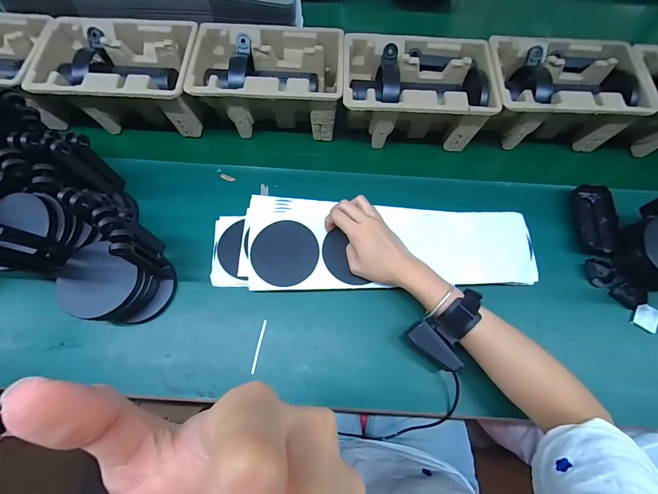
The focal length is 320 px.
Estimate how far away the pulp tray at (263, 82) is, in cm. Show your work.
Edge pixels: (184, 81), (342, 81)
Real size: about 25.6 cm
Size in the image = 342 - 184 = 158 px
Distance = focal length * real size / size in the image = 320 * 25.6 / 158 = 51.8 cm
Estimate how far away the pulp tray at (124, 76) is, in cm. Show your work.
Edge pixels: (30, 99), (204, 106)
Real size: about 27.9 cm
Size in the image = sqrt((204 - 30)^2 + (106 - 99)^2) = 174 px
Distance = focal length * real size / size in the image = 320 * 27.9 / 174 = 51.3 cm
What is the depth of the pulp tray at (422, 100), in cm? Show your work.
Edge pixels: (342, 94), (499, 95)
Real size: about 25.4 cm
Size in the image = sqrt((499 - 342)^2 + (95 - 94)^2) = 157 px
Distance = focal length * real size / size in the image = 320 * 25.4 / 157 = 51.8 cm
